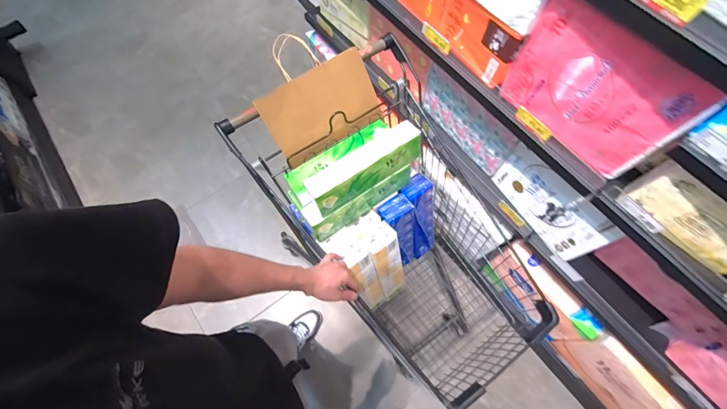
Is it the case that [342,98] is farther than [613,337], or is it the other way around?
[613,337]

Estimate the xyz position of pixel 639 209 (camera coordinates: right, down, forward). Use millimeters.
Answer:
(548, 9, 672)

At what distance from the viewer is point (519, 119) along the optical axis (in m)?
0.79

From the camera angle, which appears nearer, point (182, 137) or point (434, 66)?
point (434, 66)

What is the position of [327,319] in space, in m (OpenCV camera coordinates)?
(-0.151, 0.473, 1.383)

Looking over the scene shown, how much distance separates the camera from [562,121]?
2.376 feet

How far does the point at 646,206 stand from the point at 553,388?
89.8cm

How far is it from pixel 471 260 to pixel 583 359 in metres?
0.53

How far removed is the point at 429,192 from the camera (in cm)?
84.0

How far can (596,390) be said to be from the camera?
1.13m

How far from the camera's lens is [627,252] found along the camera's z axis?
2.984 feet

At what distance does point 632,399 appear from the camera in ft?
3.30

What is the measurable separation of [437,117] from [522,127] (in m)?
0.39

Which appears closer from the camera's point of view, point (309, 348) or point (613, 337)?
point (613, 337)

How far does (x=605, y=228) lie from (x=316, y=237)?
68.2cm

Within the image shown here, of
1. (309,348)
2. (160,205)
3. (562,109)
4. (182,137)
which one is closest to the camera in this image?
(160,205)

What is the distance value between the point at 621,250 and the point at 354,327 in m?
0.95

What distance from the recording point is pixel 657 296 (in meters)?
0.88

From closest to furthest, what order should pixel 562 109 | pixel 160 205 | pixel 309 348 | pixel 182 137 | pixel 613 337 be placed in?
pixel 160 205, pixel 562 109, pixel 613 337, pixel 309 348, pixel 182 137

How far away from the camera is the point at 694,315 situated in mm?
830

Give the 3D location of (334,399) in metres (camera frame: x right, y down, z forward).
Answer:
(-0.112, 0.736, 1.275)

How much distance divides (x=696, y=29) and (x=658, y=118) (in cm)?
16.8

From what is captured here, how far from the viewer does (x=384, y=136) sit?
2.377ft
